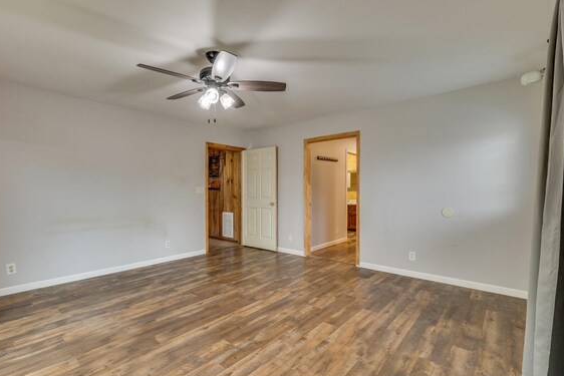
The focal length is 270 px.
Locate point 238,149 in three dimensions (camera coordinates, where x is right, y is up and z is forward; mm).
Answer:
(-942, 799, 5714)

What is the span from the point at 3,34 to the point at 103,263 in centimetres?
282

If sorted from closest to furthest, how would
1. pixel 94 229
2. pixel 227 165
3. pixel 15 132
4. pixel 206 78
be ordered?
pixel 206 78 → pixel 15 132 → pixel 94 229 → pixel 227 165

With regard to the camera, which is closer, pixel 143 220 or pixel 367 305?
pixel 367 305

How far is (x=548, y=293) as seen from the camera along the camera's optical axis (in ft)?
3.30

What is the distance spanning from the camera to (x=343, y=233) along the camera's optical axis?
6.31 metres

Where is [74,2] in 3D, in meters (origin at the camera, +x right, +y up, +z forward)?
(-1.38, 1.23, 1.76)

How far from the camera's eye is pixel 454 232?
3532 millimetres

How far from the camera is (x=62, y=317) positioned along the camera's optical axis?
2.41 meters

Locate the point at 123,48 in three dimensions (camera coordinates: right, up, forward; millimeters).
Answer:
(-1383, 1212, 2319)

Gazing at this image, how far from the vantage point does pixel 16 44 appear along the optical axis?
86.8 inches

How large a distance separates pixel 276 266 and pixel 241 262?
24.6 inches

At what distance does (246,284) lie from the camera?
3.37 metres

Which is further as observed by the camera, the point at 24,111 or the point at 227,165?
the point at 227,165

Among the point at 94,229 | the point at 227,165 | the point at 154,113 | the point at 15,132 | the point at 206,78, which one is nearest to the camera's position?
the point at 206,78

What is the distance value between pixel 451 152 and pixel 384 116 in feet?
3.31

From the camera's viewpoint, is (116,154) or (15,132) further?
(116,154)

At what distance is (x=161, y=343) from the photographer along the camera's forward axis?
2043mm

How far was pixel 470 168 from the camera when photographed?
3.44 m

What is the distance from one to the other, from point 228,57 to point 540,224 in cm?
210

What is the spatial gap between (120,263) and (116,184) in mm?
1163

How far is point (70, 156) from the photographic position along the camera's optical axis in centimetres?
340

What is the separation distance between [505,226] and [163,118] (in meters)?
4.91
